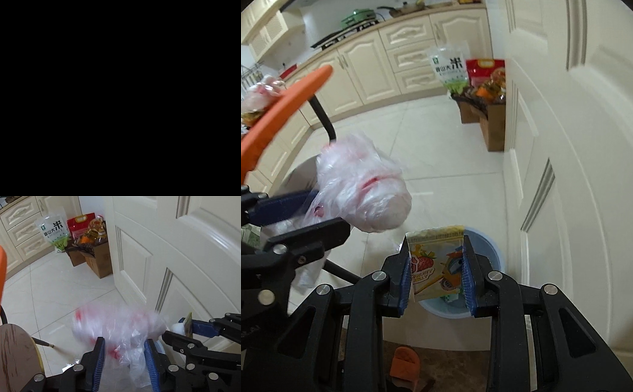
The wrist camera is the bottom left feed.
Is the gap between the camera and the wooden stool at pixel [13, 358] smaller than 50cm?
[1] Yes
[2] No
1
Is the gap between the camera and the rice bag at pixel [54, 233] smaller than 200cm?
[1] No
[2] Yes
2
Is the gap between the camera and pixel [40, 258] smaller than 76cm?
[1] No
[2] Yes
1
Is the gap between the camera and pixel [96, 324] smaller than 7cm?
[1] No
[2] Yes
1
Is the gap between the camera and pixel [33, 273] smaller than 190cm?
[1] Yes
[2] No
1
